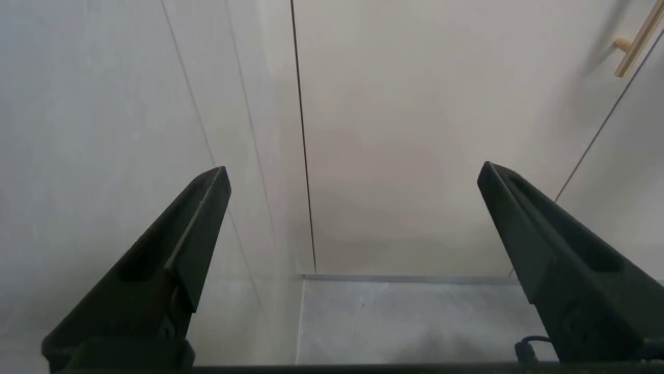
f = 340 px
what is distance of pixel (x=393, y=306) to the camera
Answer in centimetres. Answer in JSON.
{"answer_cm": 79.4}
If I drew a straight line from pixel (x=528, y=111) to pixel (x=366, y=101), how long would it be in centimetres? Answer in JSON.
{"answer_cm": 25.0}
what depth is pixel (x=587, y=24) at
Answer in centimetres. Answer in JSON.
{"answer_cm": 42.7}
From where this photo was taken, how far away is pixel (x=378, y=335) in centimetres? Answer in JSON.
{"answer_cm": 74.5}
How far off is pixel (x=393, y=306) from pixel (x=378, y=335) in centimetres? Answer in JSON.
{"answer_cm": 7.9}
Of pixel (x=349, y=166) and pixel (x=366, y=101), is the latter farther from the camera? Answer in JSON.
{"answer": false}
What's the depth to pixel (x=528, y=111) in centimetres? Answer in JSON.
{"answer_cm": 51.5}
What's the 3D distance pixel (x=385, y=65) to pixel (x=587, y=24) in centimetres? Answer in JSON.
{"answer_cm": 25.8}
